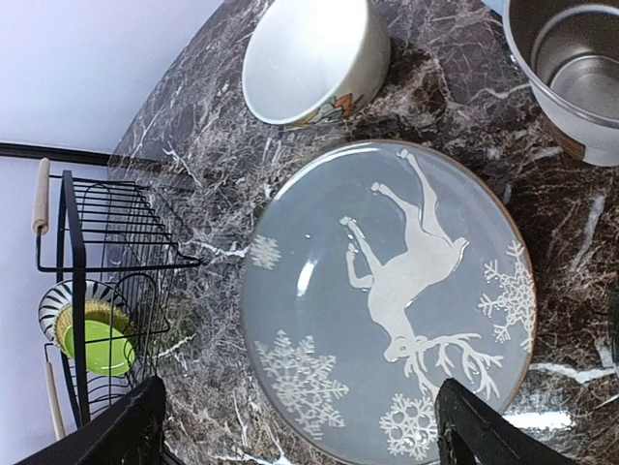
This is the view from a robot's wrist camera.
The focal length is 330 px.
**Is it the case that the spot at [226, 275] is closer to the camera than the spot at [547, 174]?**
no

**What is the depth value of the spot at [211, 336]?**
37.0 cm

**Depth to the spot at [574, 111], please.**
7.2 cm

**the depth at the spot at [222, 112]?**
36.8 cm

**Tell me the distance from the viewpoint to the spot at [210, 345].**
37.2 cm

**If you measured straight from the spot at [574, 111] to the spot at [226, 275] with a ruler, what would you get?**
32.9 cm

